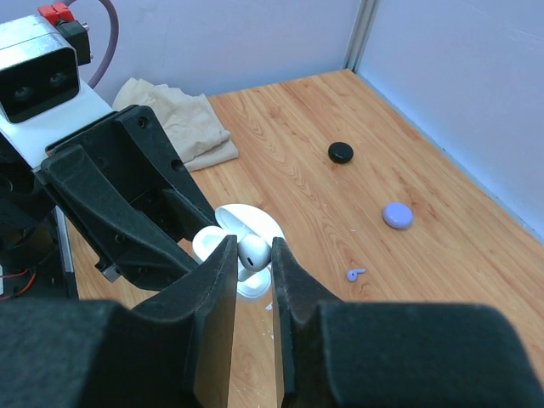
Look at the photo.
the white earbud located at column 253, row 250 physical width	1.6cm
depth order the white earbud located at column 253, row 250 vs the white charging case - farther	the white charging case
